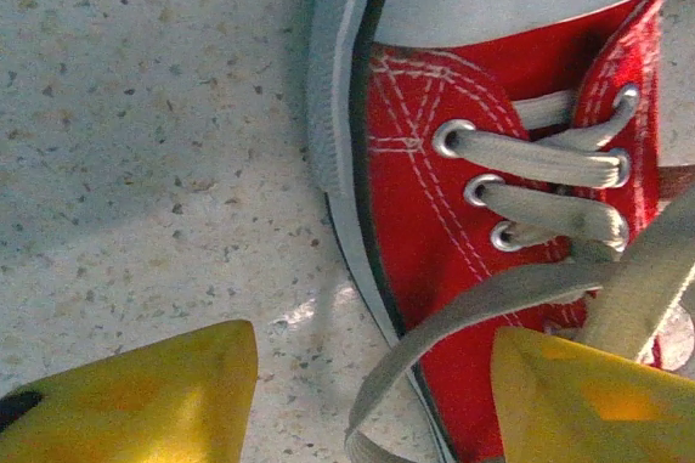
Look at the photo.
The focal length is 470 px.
the move, not forward, that aims the claw at the shoe?
[A] 2.2 cm left and 4.8 cm up [B] 2.2 cm left and 4.8 cm down [C] 2.2 cm right and 4.8 cm up [D] 2.2 cm right and 4.8 cm down

[C]

I'd like the distance from the camera to the shoe.
[A] 9.5 cm [B] 13.9 cm

[A]

